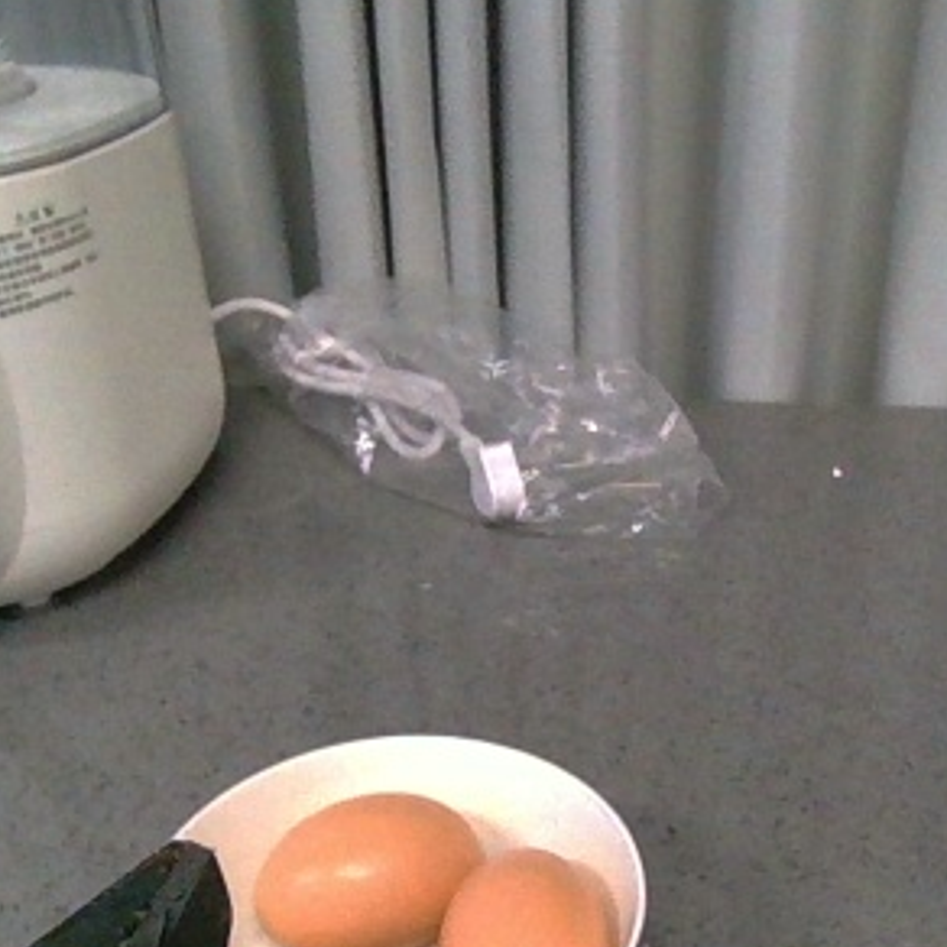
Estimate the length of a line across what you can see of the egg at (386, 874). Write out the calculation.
True size: about 5.1 cm
Edge pixels: (263, 866), (460, 880)
Size in pixels = sqrt((460 - 263)^2 + (880 - 866)^2) = 197 px
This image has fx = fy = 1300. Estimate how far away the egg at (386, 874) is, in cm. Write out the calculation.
Distance = focal length * true size / size in pixels = 1300 * 5.1 / 197 = 33.7 cm
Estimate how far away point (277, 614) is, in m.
0.504
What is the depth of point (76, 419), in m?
0.458
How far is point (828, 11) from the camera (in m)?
0.608
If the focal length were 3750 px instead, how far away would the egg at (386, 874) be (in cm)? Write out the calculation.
Distance = focal length * true size / size in pixels = 3750 * 5.1 / 197 = 97.1 cm
